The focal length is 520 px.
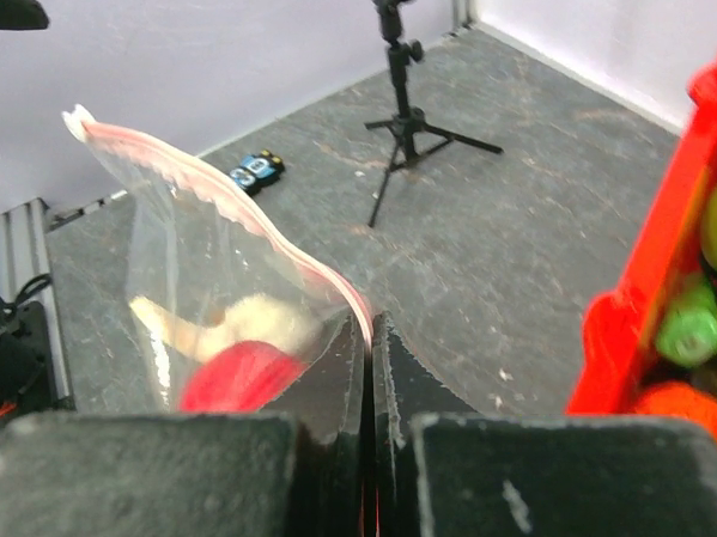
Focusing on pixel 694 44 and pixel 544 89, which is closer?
pixel 694 44

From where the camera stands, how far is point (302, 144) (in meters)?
0.701

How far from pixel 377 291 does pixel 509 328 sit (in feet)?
0.439

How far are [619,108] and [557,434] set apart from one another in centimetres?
69.9

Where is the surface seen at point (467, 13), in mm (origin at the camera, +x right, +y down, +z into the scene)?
(183, -427, 852)

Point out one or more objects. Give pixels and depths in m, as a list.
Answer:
- basket [663, 237]: 0.215 m

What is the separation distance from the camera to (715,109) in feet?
0.830

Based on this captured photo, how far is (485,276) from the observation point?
0.507 metres

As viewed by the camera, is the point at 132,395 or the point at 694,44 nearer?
the point at 132,395

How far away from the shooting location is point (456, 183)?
0.596m

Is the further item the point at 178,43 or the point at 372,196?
the point at 178,43

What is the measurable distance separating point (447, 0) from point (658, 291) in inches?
30.79

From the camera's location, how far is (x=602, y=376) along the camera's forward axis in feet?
0.581

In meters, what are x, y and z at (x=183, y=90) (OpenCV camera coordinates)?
(-0.247, -0.253, 0.737)

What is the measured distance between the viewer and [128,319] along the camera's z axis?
0.564 m

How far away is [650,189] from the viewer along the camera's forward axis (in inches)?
21.03

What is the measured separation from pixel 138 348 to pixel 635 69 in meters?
0.661

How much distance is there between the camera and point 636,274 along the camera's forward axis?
20.6 centimetres
